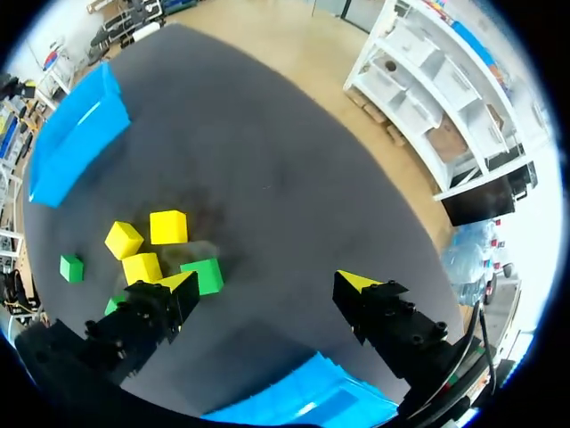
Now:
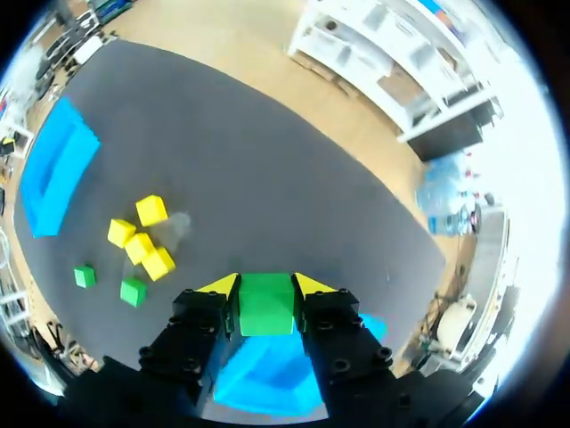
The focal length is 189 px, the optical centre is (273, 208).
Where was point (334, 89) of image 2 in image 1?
[382, 133]
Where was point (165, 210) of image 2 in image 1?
[186, 233]
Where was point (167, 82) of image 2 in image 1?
[226, 74]
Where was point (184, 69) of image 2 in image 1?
[249, 65]
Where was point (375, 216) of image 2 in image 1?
[425, 288]
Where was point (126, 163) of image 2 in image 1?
[151, 155]
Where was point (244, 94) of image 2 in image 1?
[317, 114]
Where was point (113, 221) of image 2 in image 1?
[116, 224]
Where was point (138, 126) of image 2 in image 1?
[179, 114]
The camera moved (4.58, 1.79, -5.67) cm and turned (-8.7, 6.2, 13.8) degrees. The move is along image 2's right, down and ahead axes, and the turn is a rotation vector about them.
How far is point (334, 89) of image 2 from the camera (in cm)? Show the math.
Match in image 1: (382, 133)
Lens distortion: too large to triangulate
Estimated depth ≈ 109.5 cm
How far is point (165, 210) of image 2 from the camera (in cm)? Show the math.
Match in image 1: (186, 233)
Lens distortion: too large to triangulate
Estimated depth ≈ 22.2 cm
